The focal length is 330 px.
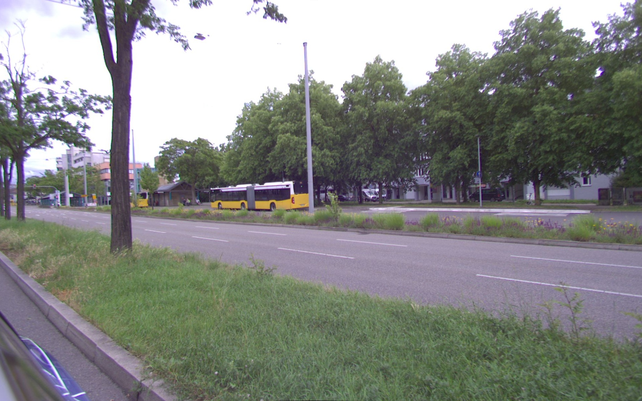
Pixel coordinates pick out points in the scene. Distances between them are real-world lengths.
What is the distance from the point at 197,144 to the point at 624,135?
56.4 metres

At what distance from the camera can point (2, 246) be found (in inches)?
468

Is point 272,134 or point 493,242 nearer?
point 493,242

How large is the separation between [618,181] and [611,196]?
847cm

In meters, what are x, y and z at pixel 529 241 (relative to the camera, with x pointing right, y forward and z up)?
(7.10, 11.10, -1.36)

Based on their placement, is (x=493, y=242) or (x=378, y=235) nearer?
(x=493, y=242)

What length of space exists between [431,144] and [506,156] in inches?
258

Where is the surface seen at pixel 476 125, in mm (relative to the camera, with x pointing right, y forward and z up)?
(15341, 31844, 6816)

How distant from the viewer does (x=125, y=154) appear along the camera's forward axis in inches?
294

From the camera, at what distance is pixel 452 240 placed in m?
12.8

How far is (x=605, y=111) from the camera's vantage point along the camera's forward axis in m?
23.2

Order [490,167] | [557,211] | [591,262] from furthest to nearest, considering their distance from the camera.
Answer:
[490,167]
[557,211]
[591,262]

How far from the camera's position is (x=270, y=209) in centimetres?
3592

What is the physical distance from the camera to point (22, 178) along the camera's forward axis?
21.7m

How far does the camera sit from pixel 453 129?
29481 mm

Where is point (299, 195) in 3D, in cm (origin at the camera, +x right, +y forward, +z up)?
(-168, 3351, 35)

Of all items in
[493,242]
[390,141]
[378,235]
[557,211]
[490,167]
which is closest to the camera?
[493,242]

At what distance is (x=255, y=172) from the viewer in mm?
43596

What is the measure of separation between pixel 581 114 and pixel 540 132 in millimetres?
2963

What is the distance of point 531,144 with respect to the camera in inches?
1022

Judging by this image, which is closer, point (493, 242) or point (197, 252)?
point (197, 252)

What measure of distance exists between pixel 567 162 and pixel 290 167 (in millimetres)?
24031

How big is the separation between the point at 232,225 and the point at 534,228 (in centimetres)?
1819
